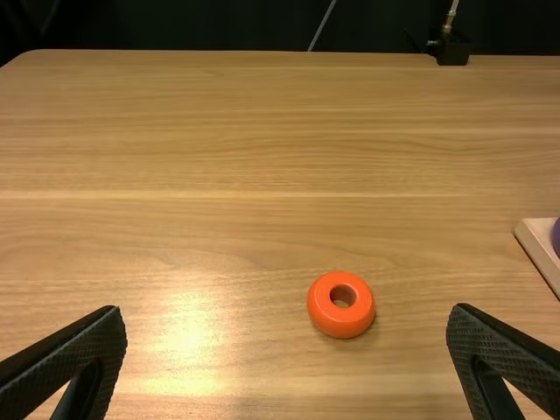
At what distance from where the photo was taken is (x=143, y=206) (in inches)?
11.68

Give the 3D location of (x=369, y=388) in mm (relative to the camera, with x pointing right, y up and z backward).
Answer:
(49, -103, -194)

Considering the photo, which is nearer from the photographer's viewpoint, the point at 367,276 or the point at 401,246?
the point at 367,276

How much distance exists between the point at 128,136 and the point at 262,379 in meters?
0.299

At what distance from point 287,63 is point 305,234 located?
351 mm

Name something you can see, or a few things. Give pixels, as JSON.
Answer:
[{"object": "orange ring", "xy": [340, 304]}]

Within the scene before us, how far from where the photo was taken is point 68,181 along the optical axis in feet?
1.047

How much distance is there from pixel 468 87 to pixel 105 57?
21.59 inches

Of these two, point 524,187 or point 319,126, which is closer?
point 524,187

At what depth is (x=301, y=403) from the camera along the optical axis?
187 mm

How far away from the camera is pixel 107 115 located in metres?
0.406

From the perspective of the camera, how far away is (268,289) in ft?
0.786

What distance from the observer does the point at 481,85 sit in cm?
48.5

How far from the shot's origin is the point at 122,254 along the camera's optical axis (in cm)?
25.9

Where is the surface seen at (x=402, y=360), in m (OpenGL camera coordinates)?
(0.072, -0.092, -0.205)

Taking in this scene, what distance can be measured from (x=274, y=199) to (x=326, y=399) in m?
0.167

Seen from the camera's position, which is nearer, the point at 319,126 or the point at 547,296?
the point at 547,296

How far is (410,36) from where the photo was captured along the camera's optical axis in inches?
22.77
